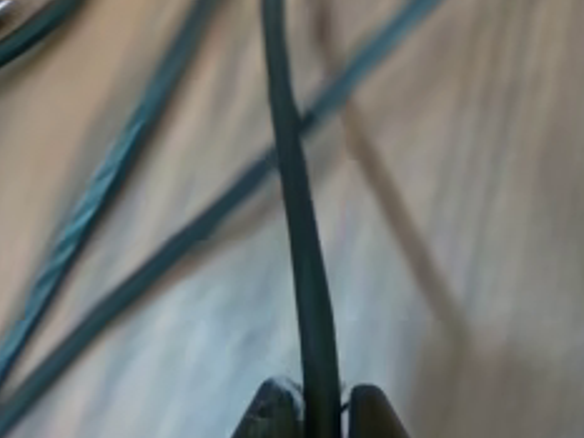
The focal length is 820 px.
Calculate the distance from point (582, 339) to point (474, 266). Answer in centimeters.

2.2 centimetres

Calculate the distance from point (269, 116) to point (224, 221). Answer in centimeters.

2.2 centimetres

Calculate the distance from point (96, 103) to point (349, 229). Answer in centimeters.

5.9 centimetres

